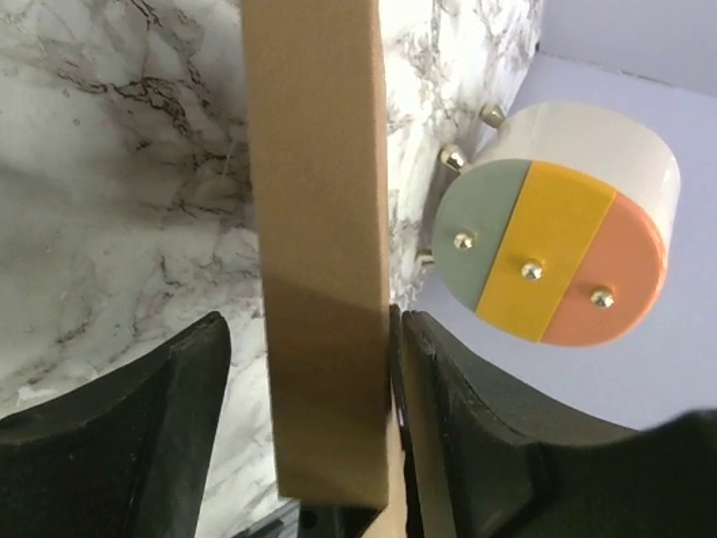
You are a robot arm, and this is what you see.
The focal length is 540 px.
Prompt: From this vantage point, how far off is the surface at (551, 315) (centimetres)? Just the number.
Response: 58.5

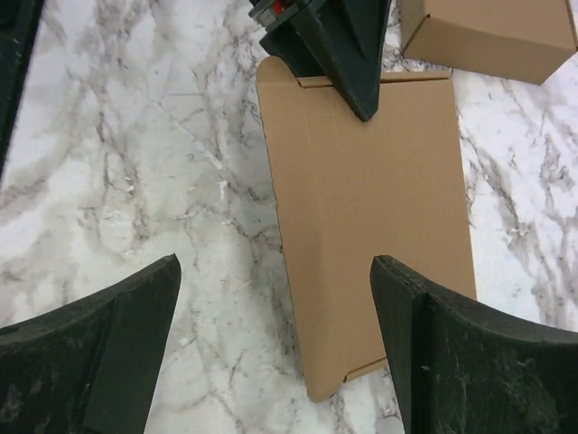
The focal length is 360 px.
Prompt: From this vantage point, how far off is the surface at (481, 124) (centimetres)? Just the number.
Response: 38.8

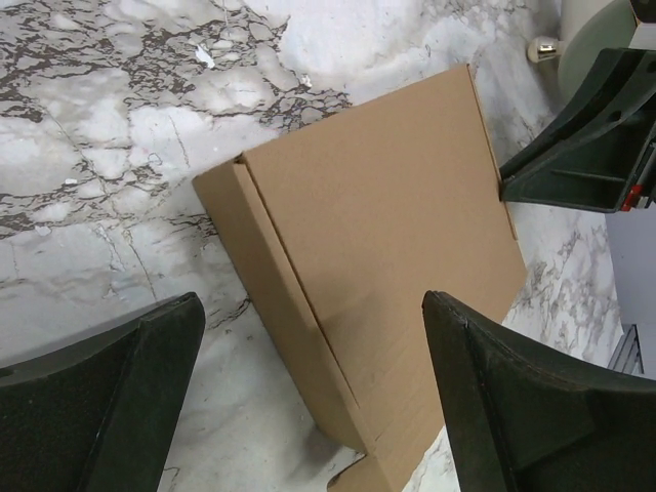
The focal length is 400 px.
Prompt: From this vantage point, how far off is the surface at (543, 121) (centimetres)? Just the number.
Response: 45.2

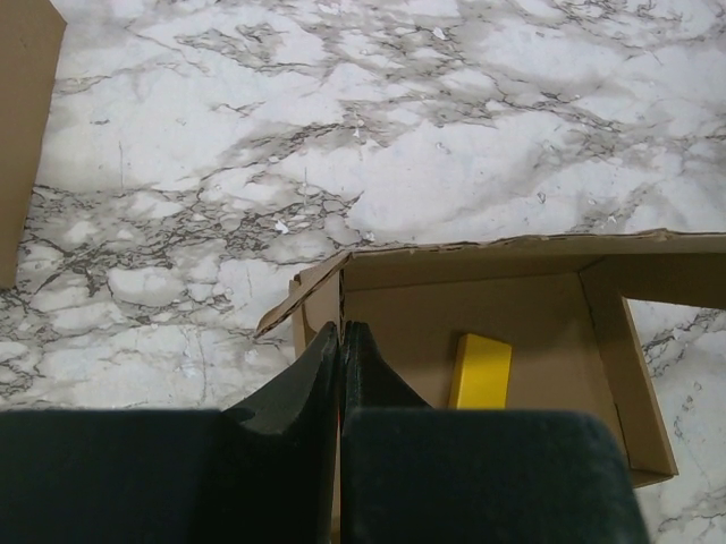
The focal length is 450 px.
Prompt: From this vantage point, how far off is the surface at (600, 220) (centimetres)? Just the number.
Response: 32.2

